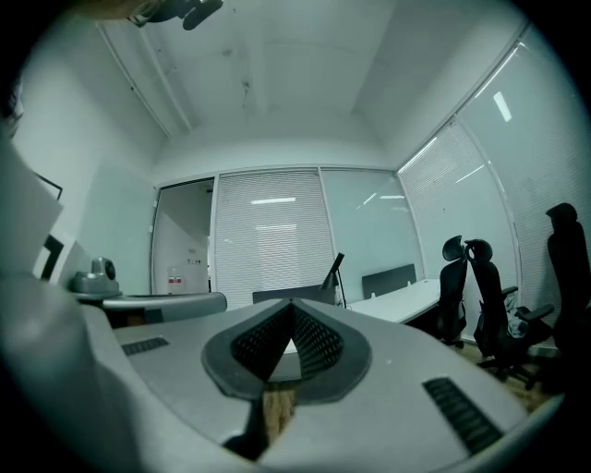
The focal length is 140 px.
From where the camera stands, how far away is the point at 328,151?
66.70 inches

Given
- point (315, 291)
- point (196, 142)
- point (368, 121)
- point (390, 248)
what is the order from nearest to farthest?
point (315, 291) < point (390, 248) < point (196, 142) < point (368, 121)

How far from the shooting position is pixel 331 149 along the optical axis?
1708 mm

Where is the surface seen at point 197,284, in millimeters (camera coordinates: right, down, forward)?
(-1983, 1004, 2372)

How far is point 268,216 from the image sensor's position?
1448mm

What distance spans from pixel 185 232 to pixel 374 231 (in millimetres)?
3241

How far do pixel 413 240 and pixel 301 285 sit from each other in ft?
5.022

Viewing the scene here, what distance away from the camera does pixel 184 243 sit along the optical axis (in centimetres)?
227.4

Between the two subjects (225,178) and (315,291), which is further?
(225,178)

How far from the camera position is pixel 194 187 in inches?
113.82

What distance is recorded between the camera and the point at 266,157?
159.9 centimetres

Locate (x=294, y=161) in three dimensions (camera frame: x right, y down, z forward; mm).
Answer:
(-23, -904, 1612)

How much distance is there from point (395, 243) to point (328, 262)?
0.892 m

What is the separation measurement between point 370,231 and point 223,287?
1.684 metres

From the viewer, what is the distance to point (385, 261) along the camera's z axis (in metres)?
1.408

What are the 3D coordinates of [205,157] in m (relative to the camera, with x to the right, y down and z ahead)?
(-1.225, -1.039, 1.555)

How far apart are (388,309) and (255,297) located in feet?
3.766

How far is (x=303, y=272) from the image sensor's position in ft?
4.405

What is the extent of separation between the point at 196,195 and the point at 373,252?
12.601 ft

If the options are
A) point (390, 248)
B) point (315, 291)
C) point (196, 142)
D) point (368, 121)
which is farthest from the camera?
point (368, 121)

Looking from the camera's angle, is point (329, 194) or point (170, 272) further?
point (170, 272)

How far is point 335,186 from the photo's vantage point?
159.5 cm
